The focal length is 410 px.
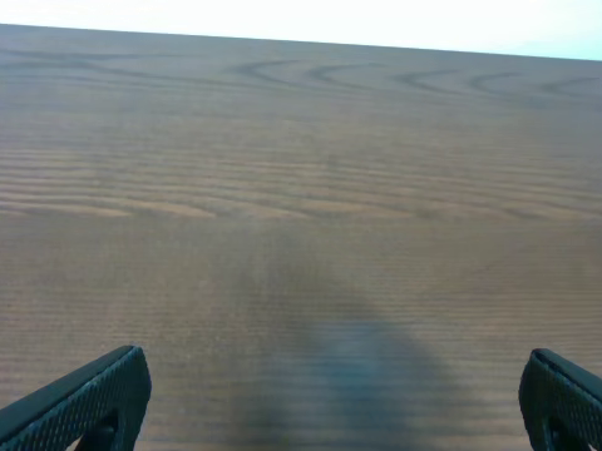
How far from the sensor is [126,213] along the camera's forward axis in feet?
1.05

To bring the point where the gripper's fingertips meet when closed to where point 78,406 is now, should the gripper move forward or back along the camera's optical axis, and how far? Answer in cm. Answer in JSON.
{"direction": "back", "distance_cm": 2.1}

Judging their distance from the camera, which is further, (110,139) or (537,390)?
(110,139)

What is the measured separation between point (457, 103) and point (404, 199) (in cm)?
20.2

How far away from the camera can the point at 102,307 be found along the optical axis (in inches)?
10.27

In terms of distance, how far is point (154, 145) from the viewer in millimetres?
382

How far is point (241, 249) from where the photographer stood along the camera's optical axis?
29.8 cm

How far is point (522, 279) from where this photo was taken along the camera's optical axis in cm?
28.8

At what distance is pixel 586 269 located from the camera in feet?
0.97

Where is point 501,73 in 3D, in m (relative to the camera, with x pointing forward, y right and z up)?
(0.541, 0.276, 0.211)

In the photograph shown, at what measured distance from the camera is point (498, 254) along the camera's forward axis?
30.5 centimetres

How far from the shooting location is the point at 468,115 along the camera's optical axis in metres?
0.45

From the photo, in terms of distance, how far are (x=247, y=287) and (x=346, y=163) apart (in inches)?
6.42

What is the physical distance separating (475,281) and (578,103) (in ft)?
1.20

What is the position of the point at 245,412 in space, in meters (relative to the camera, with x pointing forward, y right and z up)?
(0.218, -0.029, -0.100)

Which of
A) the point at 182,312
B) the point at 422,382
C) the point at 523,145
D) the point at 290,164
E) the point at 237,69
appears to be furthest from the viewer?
the point at 237,69

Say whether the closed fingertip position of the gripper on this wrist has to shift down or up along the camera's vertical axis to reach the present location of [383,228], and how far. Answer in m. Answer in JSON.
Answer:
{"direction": "up", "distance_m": 0.031}

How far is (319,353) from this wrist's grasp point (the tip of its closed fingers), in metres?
0.15

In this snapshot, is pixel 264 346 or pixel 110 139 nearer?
pixel 264 346

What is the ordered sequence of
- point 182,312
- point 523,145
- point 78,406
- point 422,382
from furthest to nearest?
point 523,145 → point 182,312 → point 422,382 → point 78,406

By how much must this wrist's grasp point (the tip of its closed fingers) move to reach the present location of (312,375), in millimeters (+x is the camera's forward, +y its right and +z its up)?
(139, 1, -52)

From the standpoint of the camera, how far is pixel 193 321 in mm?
256

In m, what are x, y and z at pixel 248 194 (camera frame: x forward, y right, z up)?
(0.341, -0.042, 0.025)

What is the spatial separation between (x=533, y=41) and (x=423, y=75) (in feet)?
0.76

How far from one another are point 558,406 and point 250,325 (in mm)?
198

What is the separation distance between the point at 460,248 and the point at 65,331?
0.27 m

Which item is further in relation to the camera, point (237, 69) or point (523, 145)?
point (237, 69)
